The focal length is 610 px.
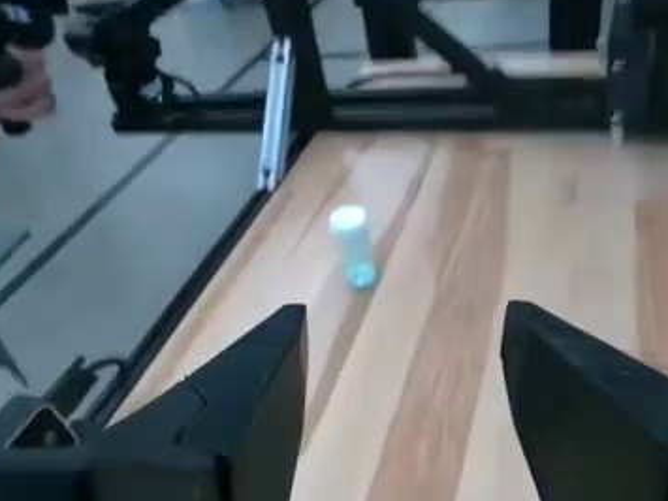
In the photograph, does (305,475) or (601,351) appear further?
(305,475)

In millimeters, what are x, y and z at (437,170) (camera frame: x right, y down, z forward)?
(98, -75, 569)

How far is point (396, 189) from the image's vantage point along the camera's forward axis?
0.558 meters

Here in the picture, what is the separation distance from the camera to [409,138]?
629 mm

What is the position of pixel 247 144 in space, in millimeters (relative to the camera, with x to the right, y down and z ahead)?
(-98, -122, 698)

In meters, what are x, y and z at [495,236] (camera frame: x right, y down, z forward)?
(0.128, -0.011, 0.476)

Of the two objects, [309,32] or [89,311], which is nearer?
[309,32]

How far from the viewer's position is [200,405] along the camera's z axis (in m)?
0.067

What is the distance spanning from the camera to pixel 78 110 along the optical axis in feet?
10.913

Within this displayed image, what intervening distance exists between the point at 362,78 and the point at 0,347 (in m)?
0.725

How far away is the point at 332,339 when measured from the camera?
0.428 m

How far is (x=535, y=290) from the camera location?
0.422 meters

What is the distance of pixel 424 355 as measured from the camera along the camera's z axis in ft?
1.314

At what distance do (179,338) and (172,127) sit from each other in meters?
0.380

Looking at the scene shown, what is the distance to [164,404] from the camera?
0.223 ft

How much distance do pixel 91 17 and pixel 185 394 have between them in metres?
0.725

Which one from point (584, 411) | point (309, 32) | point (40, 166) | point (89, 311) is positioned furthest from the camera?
point (40, 166)

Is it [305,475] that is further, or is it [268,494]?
[305,475]

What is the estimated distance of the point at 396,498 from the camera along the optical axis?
0.328 meters

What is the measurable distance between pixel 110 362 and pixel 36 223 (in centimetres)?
221.2

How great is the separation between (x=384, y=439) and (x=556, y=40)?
0.788 meters

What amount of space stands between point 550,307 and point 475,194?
0.491 feet

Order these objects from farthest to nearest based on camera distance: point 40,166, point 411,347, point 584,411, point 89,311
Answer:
point 40,166 > point 89,311 > point 411,347 > point 584,411
